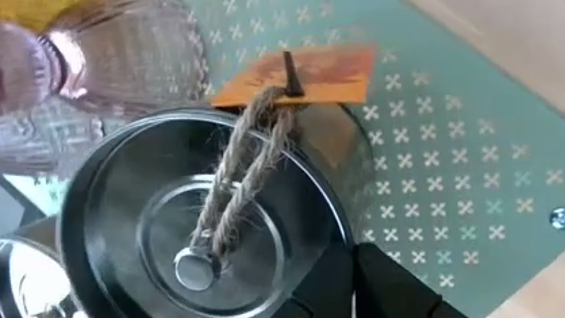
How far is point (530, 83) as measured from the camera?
285mm

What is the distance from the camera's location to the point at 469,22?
11.64 inches

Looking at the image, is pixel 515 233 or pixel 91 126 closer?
pixel 515 233

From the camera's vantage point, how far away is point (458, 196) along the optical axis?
17.6 cm

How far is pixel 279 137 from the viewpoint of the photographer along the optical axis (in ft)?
0.334

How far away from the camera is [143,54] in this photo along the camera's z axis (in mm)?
210

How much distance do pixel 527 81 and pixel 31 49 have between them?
0.281 meters

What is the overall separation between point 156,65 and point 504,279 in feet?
0.602

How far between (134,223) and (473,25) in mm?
265

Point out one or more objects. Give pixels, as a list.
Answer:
- large jar [199,229]

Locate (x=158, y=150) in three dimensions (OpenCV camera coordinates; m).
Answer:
(-0.032, -0.002, 0.119)

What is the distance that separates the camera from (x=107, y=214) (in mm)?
127

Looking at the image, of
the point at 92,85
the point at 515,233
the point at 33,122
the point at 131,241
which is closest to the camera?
the point at 131,241

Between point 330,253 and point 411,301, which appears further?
point 330,253

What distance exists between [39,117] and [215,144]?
171 mm

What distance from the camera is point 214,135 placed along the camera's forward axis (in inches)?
4.52

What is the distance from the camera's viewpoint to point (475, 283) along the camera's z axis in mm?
181

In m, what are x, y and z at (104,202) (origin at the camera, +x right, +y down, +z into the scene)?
(-0.049, 0.012, 0.126)
